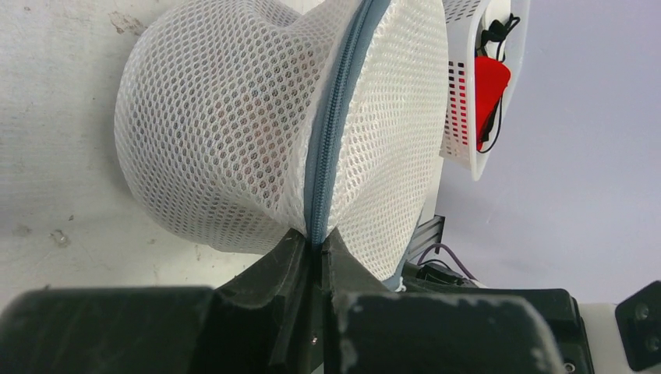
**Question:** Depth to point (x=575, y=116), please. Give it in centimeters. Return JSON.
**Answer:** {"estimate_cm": 63.3}

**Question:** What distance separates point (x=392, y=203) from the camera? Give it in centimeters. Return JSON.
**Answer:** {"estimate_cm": 21.2}

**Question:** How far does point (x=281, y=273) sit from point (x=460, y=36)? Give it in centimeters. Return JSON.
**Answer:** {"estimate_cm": 38.5}

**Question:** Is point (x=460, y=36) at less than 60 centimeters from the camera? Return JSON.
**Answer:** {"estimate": true}

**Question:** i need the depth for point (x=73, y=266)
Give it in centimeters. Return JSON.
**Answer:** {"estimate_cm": 18.8}

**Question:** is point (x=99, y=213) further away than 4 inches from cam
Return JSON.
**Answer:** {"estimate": true}

